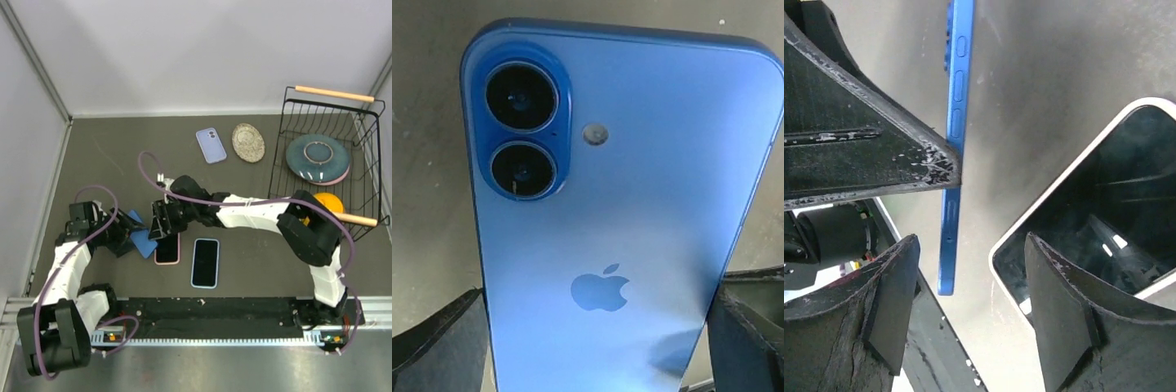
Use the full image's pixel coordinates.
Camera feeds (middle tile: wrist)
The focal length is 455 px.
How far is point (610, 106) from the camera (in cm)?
9.7
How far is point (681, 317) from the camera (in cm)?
14.5
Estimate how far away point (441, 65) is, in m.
0.131
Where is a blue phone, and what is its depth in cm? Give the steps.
Location: (618, 218)
Opposite edges: (474, 210), (740, 227)
Size in the image = √((740 - 474)² + (227 - 210)²) = 267 px
Actual size ≈ 6.9 cm
Depth = focal length · actual size / size in the image = 455 · 6.9 / 267 = 11.8 cm
